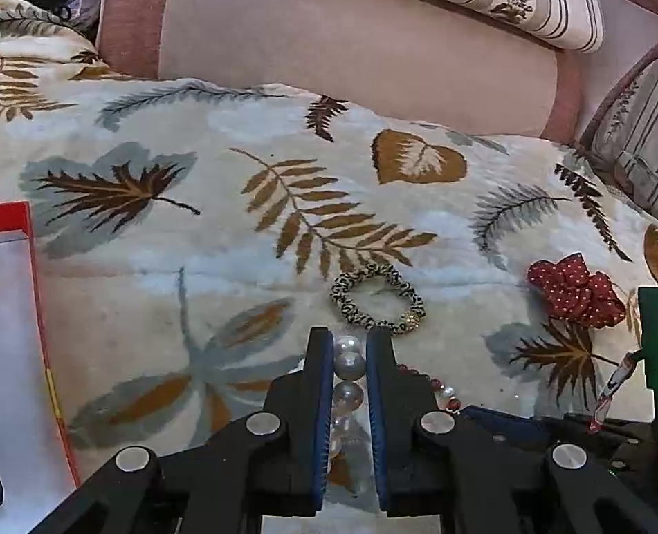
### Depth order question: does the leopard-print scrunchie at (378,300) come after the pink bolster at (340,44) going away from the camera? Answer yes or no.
no

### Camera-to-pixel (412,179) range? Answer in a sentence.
The distance from the camera to pixel (412,179) comes out to 42 cm.

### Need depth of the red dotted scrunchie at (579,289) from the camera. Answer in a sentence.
In this image, the depth of the red dotted scrunchie at (579,289) is roughly 32 cm.

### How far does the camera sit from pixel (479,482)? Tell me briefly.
The picture puts pixel (479,482) at a depth of 6 cm.

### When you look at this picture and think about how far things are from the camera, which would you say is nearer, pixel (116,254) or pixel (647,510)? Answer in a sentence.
Of pixel (116,254) and pixel (647,510), the shallower in depth is pixel (647,510).

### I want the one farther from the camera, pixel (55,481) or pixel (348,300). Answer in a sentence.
Measured from the camera, the farther of pixel (55,481) and pixel (348,300) is pixel (348,300).

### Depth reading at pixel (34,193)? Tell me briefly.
The camera sees pixel (34,193) at a depth of 26 cm.

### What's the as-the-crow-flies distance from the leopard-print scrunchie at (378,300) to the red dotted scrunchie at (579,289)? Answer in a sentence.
A string stretched from the leopard-print scrunchie at (378,300) to the red dotted scrunchie at (579,289) would measure 18 cm.

